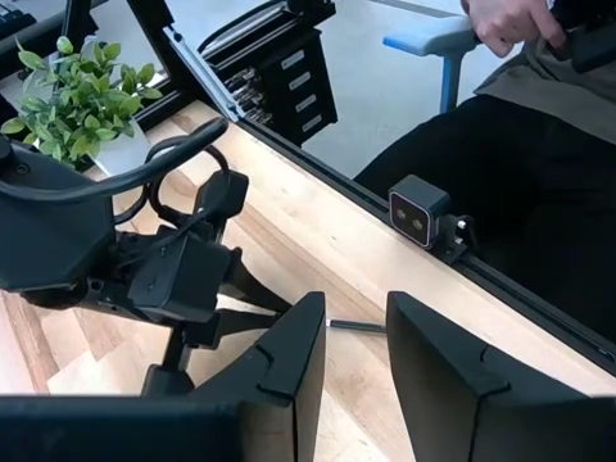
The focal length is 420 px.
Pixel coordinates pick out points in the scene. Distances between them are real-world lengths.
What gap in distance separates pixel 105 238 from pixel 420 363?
0.712 ft

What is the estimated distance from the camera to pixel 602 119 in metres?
0.549

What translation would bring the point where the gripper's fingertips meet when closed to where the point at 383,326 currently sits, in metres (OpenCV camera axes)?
(0.045, 0.054, 0.210)

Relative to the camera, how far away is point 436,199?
0.315 m

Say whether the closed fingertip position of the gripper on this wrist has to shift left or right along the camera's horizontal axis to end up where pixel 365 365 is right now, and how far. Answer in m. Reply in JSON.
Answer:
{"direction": "right", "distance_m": 0.029}

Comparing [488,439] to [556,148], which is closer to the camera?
[488,439]

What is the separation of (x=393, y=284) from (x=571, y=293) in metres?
0.261

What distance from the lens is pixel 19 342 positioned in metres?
0.406

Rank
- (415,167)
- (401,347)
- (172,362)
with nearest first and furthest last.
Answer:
(401,347)
(172,362)
(415,167)

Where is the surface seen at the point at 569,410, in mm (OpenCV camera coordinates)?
(26, 18, 40)

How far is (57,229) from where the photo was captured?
242 mm

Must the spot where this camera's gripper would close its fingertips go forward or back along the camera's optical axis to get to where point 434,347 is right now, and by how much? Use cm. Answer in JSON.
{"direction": "back", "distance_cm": 3.6}

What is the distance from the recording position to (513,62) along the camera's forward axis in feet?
2.163

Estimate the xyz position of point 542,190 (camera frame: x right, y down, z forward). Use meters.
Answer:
(0.322, -0.056, 0.560)

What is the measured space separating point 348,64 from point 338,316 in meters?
1.941

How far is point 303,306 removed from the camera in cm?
9.3

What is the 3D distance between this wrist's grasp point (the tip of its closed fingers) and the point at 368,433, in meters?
0.205

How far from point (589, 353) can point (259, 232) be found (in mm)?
290

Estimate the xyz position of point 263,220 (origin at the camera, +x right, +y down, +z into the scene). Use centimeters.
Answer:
(-4.5, -1.1, 42.7)

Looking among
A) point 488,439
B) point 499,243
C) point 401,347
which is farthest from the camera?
point 499,243

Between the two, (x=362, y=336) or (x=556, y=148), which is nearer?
(x=362, y=336)

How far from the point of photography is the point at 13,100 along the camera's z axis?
87.5cm

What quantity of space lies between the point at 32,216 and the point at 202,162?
11.38 inches

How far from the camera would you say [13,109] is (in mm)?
899

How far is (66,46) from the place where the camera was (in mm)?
442

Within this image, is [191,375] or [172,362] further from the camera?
[191,375]

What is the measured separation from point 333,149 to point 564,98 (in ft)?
3.697
